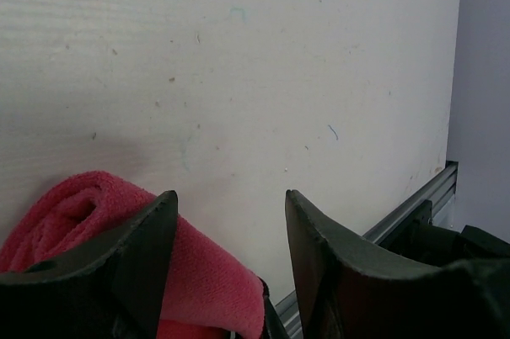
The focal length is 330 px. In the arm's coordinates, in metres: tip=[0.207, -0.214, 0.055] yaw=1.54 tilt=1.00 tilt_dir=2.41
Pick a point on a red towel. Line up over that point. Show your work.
Red towel: at (213, 292)
Where the gripper would land: (171, 174)
Offset right in the image ~ -0.002 m
Offset up in the image ~ -0.053 m
Image right, in the arm's axes = (cos(yaw), sin(yaw)) = (cos(1.54), sin(1.54)) = (0.031, 1.000)
Image up, in the arm's axes = (-sin(yaw), cos(yaw)) = (-1.000, 0.031)
Move = offset right * image right + offset up * image up = -0.002 * (0.031, 1.000) + (-0.053) * (-1.000, 0.031) = (0.053, -0.004) m
Target = tip + move = (0.207, -0.214) + (0.053, -0.004) = (0.260, -0.218) m
Distance to move = sqrt(0.053**2 + (-0.004)**2) = 0.053 m
Already lined up (within 0.02 m)? 0.053 >= 0.02, so no
